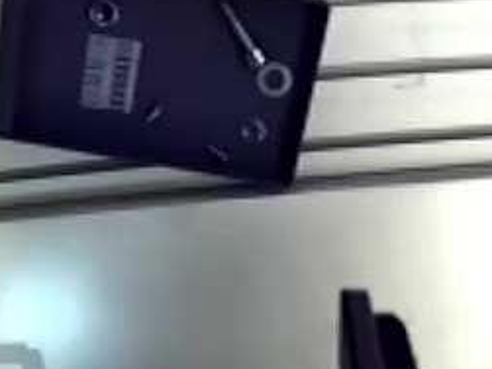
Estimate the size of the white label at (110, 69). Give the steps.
True size: about 4.8 cm
Edges: (105, 108), (115, 38)
Size in pixels = sqrt((115 - 105)^2 + (108 - 38)^2) = 71 px
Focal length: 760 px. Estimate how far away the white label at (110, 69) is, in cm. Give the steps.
Distance from the camera = focal length * true size / size in pixels = 760 * 4.8 / 71 = 51.4 cm
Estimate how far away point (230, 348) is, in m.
0.570
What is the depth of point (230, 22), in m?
0.473
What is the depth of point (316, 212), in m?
0.530
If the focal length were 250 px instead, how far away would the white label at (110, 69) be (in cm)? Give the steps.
Distance from the camera = focal length * true size / size in pixels = 250 * 4.8 / 71 = 16.9 cm
